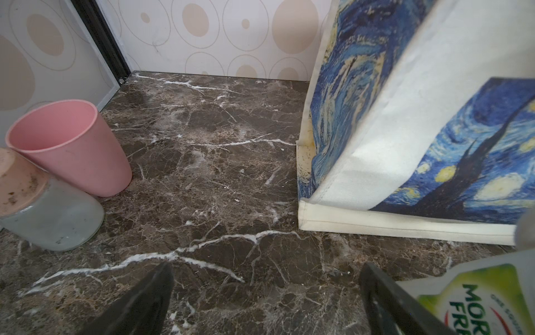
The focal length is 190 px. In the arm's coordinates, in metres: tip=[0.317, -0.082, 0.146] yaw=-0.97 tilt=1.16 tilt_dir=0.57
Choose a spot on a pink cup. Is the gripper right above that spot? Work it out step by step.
Pink cup: pixel (62, 135)
Where the gripper would land: (256, 304)
Error right in the image ≈ -0.244 m
Error up in the image ≈ 0.152 m
Image right, in the arm's axes = (cos(yaw), sin(yaw)) = (cos(-0.97), sin(-0.97)) = (0.565, -0.825)
Image up, in the arm's axes = (-sin(yaw), cos(yaw)) = (0.825, 0.565)
Move = error right · image right + error up · image up = -0.244 · (0.565, -0.825) + 0.152 · (0.825, 0.565) = (-0.012, 0.287) m
New position = tip + move = (0.317, -0.082) + (-0.012, 0.287) = (0.305, 0.205) m
Distance to move = √((-0.012)² + 0.287²) = 0.287 m
Lined up (within 0.02 m)? 0.287 ≥ 0.02, so no
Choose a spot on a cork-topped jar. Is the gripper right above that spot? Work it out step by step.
Cork-topped jar: pixel (53, 214)
Where the gripper would land: (256, 304)
Error right in the image ≈ -0.211 m
Error up in the image ≈ 0.065 m
Image right, in the arm's axes = (cos(yaw), sin(yaw)) = (cos(-0.97), sin(-0.97)) = (0.565, -0.825)
Image up, in the arm's axes = (-sin(yaw), cos(yaw)) = (0.825, 0.565)
Move = error right · image right + error up · image up = -0.211 · (0.565, -0.825) + 0.065 · (0.825, 0.565) = (-0.066, 0.211) m
New position = tip + move = (0.317, -0.082) + (-0.066, 0.211) = (0.251, 0.129) m
Distance to move = √((-0.066)² + 0.211²) = 0.221 m
Lined up (within 0.02 m)? 0.221 ≥ 0.02, so no
